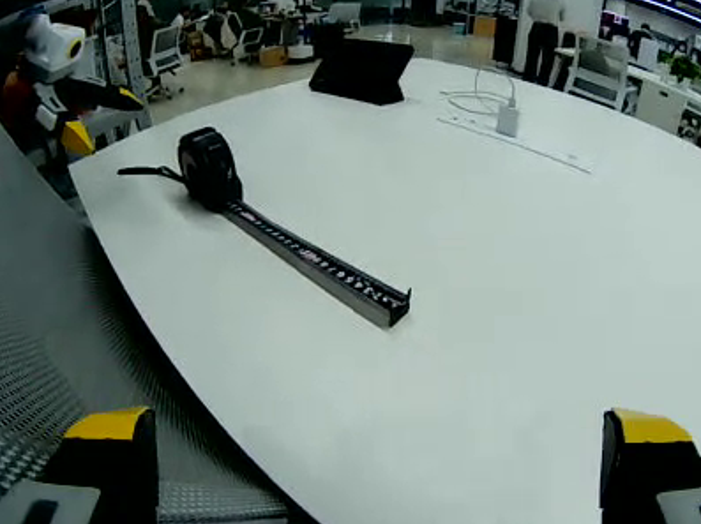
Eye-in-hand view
Question: Tell me whether the case located at 211,164 is closer to the camera than the point at 560,498.
Answer: Nope.

Question: Tell me whether the point at 378,237 is closer to the camera than the point at 105,43.
Answer: Yep.

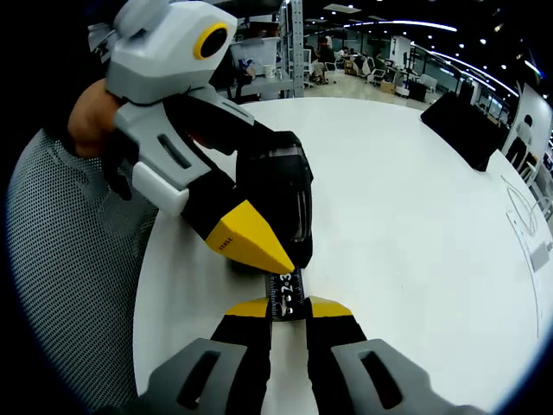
Question: Tell me whether the blade located at 284,284 is closer to the camera than the tape measure located at 277,192.
Answer: Nope.

Question: Tell me whether the point at 427,220 is closer to the camera than the point at 222,239.
Answer: Nope.

